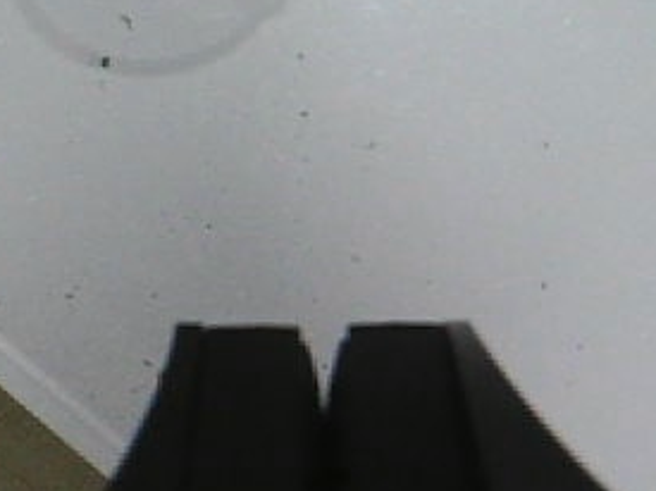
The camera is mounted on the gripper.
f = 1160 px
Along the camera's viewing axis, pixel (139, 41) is 37.0 centimetres out.
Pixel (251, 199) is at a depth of 35.8 centimetres.
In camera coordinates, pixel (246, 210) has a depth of 35.7 centimetres.
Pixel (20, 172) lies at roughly 35.5 centimetres from the camera.
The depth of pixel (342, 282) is 35.3 centimetres.
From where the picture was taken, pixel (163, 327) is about 34.6 centimetres away.
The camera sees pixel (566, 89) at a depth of 37.6 centimetres.
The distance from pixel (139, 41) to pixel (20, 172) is 5.6 centimetres.
